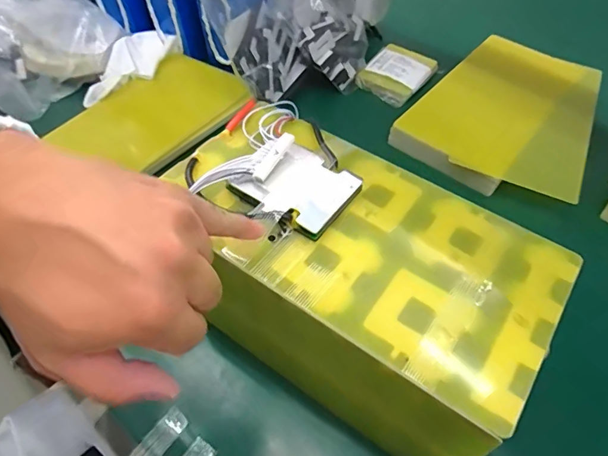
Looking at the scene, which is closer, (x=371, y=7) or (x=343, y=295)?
(x=343, y=295)

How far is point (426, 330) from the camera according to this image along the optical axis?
0.256m

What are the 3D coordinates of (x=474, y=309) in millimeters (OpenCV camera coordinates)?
(103, 49, 263)

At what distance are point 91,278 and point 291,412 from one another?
9.43 inches

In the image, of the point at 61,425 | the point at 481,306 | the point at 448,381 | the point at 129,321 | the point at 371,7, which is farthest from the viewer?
the point at 371,7

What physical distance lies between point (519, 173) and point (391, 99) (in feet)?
0.692

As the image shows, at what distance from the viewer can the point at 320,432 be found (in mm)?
354

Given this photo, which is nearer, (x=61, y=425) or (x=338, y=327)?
(x=338, y=327)

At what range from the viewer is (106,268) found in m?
0.179

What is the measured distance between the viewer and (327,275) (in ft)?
0.922

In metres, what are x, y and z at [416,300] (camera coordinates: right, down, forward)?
(0.069, 0.044, 0.269)

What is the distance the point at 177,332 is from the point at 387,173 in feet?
0.659

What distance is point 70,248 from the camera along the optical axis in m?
0.180

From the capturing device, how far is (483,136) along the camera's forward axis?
1.800ft

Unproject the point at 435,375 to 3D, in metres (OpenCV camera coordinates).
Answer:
(0.073, 0.081, 0.241)

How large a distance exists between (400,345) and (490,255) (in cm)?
9.1

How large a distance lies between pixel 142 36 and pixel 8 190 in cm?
54.7

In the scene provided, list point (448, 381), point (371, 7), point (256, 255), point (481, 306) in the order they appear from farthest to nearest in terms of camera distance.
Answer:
point (371, 7)
point (256, 255)
point (481, 306)
point (448, 381)

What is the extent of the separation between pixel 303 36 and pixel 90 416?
53.9cm

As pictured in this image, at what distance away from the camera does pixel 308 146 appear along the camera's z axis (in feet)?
1.109

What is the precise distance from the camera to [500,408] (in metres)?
0.229

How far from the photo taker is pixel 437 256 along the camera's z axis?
29.0cm

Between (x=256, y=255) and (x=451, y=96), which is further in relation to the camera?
(x=451, y=96)
